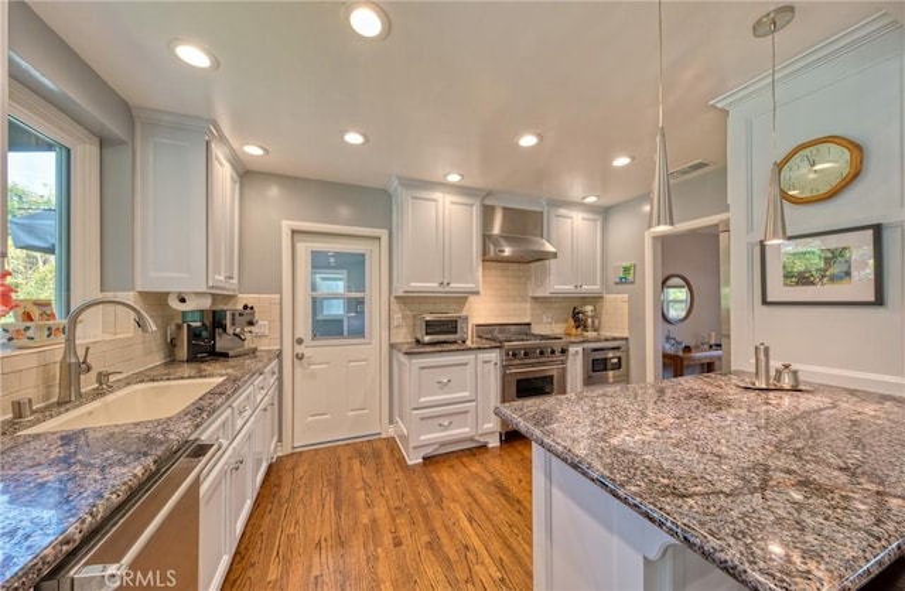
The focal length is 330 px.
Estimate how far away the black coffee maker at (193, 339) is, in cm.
224.2
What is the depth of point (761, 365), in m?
1.42
